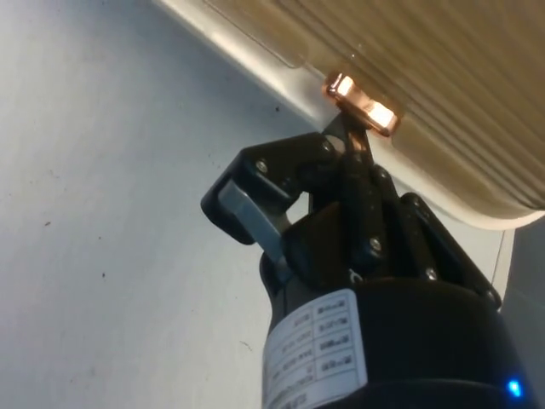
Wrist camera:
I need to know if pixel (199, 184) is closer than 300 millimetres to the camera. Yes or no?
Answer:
no
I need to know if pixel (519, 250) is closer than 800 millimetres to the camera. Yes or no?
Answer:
yes
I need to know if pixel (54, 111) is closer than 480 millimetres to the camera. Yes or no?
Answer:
yes
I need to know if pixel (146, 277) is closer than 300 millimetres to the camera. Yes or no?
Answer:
no
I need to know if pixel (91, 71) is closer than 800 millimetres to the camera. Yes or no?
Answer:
yes
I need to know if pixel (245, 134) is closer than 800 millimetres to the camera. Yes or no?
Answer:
yes
